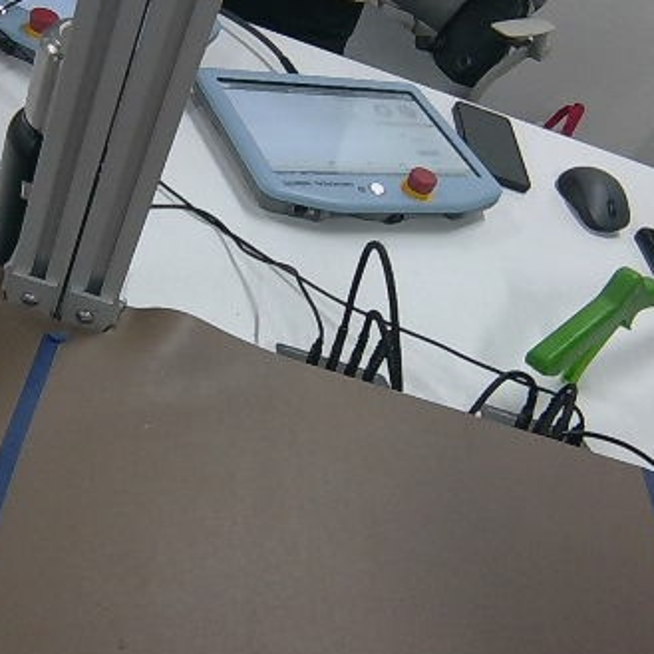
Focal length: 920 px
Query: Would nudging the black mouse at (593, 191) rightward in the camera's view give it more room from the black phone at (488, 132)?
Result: yes
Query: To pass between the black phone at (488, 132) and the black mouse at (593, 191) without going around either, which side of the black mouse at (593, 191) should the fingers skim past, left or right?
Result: left
